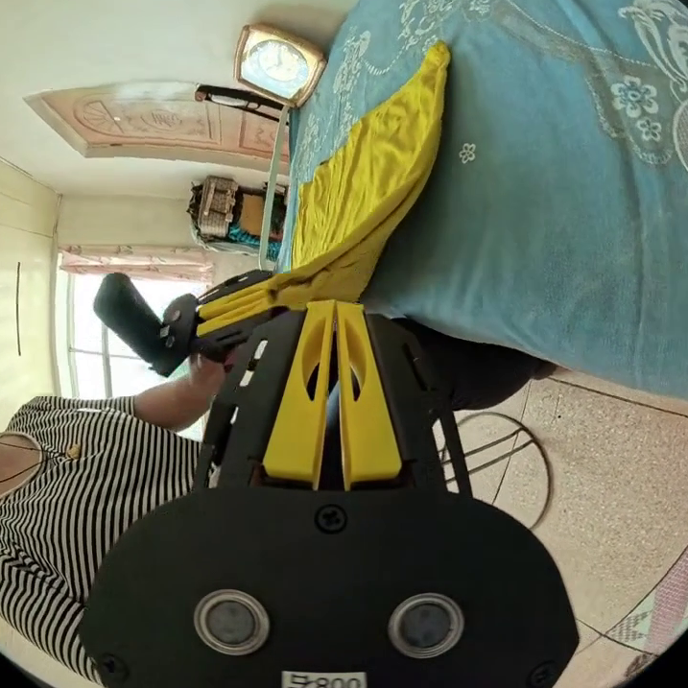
What is the distance between the camera and the point at x=172, y=216?
Estimated at 241.7cm.
What is the distance between the camera and the point at x=542, y=120?
Estimated at 12.3cm.
What is the distance between the camera and the point at x=320, y=196?
Estimated at 59.0cm.
